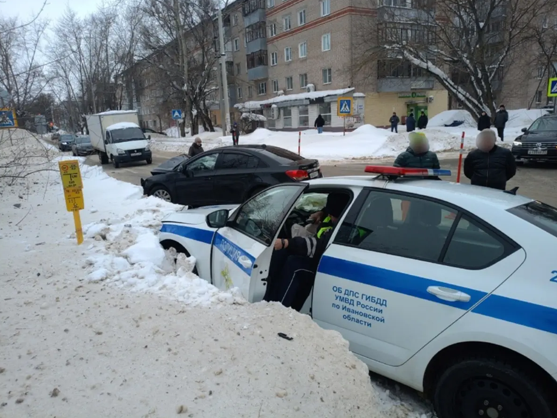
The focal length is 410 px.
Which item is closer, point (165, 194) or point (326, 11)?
point (165, 194)

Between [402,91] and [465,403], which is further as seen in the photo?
[402,91]

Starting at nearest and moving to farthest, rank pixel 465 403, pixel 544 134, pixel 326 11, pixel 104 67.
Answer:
pixel 465 403 < pixel 544 134 < pixel 326 11 < pixel 104 67

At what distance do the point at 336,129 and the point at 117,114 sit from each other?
1718 cm

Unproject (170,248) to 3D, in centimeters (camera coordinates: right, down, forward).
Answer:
(-123, 44, 468)

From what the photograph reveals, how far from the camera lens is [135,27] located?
39878 mm

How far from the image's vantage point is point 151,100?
2528 inches

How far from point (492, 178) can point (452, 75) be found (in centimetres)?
3223

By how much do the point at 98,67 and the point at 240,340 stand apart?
55499 mm

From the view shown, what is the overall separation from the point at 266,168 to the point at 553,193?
6.92 m

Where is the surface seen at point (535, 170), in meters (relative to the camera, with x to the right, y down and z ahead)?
(8.45, -1.27, 13.49)

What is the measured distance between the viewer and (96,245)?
5.10 meters

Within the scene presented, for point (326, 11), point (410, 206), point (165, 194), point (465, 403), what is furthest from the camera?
point (326, 11)

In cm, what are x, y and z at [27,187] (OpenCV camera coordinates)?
(-604, -51, 990)

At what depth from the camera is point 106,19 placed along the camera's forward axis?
44478 millimetres

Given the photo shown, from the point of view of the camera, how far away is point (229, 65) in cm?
5177

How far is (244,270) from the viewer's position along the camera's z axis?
11.2ft

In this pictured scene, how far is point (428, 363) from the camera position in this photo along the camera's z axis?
8.39 ft

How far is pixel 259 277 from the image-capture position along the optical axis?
337 cm

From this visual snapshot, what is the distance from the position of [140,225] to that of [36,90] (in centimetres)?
484

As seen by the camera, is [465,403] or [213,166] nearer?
[465,403]

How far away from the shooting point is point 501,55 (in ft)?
84.2

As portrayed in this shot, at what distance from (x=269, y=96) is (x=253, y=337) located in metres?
43.9
